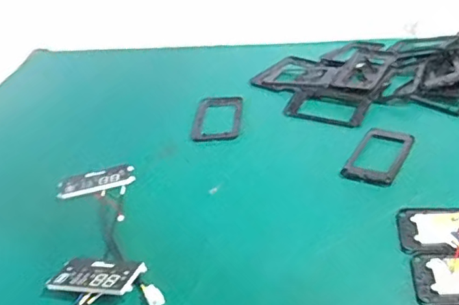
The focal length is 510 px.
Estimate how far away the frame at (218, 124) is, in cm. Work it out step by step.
Edges: (192, 121), (242, 121)
Actual size ≈ 9.8 cm
Size in pixels = 242 - 192 = 50 px
Depth = focal length × actual size / size in pixels = 510 × 9.8 / 50 = 100.0 cm
